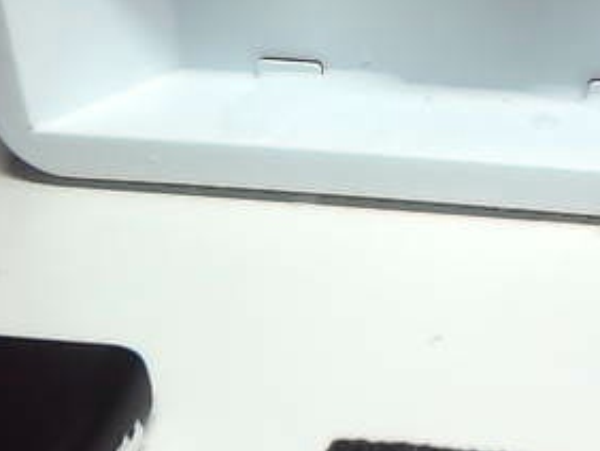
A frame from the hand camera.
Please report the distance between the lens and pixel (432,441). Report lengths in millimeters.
190
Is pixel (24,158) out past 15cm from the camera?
Yes
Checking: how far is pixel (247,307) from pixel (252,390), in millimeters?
30
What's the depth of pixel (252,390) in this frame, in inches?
8.4
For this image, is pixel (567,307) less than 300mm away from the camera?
Yes
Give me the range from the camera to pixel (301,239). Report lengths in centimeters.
25.8
